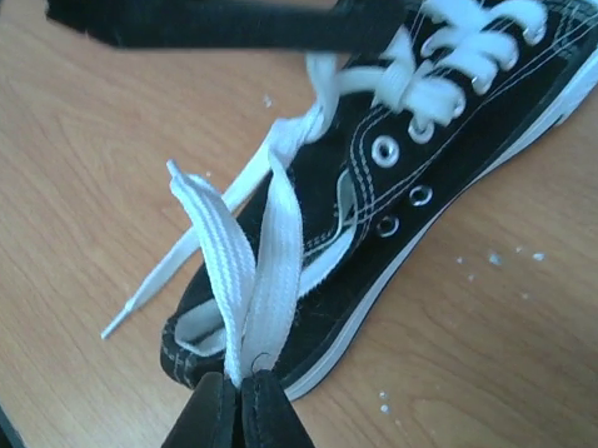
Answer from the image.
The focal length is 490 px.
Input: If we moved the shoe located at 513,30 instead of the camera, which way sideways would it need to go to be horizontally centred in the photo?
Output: Left
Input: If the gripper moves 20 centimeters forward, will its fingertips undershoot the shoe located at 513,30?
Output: No
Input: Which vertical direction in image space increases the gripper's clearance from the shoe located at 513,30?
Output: Down
